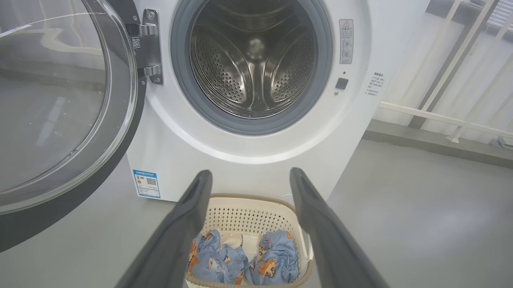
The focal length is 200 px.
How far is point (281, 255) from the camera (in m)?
0.45
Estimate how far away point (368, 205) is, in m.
0.76
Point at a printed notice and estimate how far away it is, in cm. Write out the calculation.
Location: (346, 22)
Opposite edges: (346, 19), (346, 63)
Apparent size = 63 - 19 = 44 px
True size ≈ 7.8 cm
Distance = focal length · true size / apparent size = 200 · 7.8 / 44 = 35.5 cm
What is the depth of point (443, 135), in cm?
130.5
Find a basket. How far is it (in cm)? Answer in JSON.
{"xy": [248, 215], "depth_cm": 55.4}
